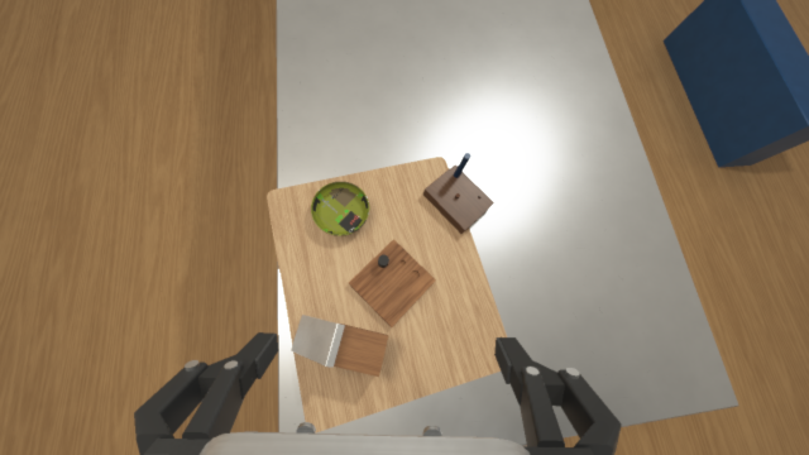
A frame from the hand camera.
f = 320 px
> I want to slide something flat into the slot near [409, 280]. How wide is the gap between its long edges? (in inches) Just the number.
0.5
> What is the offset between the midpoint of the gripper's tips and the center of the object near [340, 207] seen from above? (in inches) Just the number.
6.9
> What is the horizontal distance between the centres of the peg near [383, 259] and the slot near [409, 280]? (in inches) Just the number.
1.7
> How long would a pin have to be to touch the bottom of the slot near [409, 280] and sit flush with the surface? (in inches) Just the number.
0.2
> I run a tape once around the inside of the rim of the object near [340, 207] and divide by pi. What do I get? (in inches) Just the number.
3.1
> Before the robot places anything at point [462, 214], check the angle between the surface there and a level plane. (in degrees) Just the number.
1
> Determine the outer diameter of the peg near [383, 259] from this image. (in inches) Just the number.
0.6
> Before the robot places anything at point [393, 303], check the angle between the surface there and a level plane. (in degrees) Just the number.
0
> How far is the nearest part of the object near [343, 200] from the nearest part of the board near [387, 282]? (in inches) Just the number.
1.7
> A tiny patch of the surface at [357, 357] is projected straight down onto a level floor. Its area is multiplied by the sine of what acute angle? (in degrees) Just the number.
90
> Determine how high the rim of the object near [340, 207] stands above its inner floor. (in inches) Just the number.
0.6
